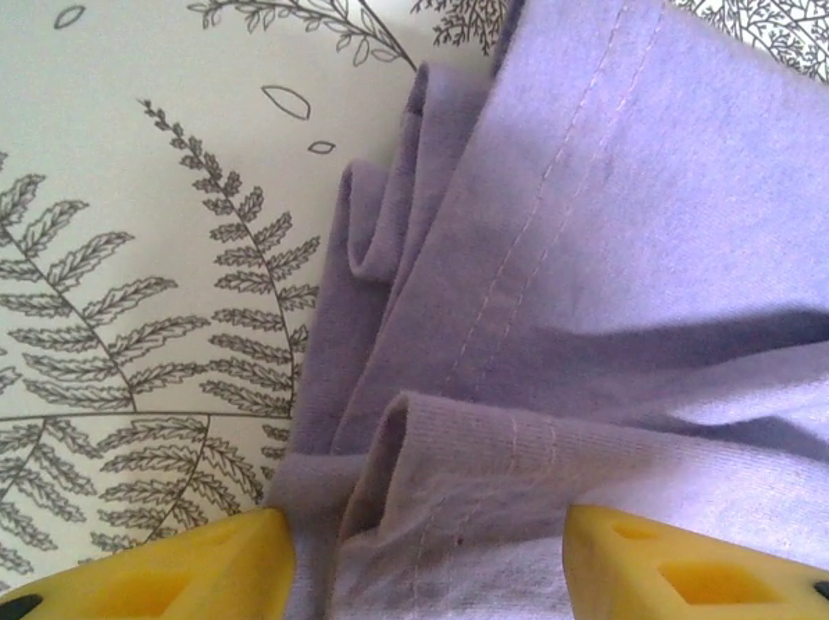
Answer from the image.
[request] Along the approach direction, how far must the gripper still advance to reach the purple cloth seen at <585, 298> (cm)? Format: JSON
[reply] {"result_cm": 2.0}
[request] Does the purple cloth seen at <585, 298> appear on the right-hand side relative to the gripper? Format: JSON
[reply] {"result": true}
